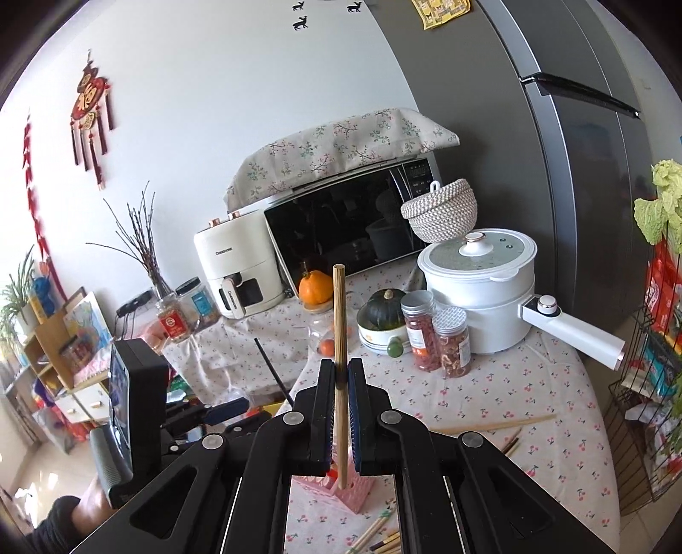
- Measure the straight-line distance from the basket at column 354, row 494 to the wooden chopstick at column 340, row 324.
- It's about 26.5 cm.
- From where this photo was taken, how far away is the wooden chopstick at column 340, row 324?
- Approximately 13.4 cm.
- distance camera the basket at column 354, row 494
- I'd say 26.3 cm.
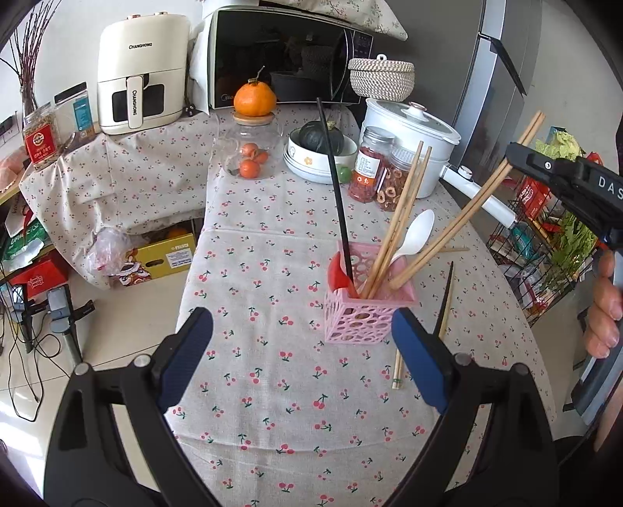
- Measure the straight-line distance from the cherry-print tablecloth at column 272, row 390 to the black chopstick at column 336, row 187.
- It's about 21.2 cm.
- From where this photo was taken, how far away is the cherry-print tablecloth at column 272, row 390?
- Approximately 21.7 cm.
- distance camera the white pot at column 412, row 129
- I'd say 38.0 cm.
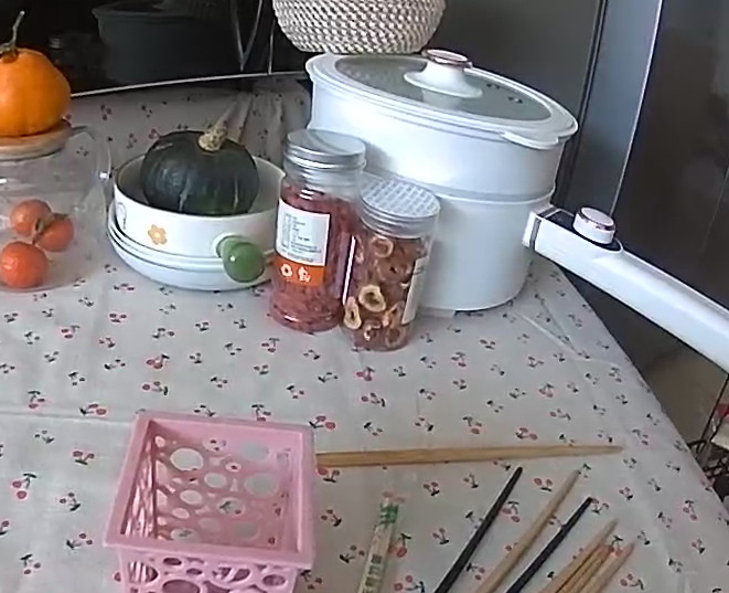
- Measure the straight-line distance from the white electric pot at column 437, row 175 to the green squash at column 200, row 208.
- It's about 18.7 cm.
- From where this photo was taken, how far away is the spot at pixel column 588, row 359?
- Approximately 58.0 cm.
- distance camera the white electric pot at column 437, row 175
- I'd say 50.4 cm.
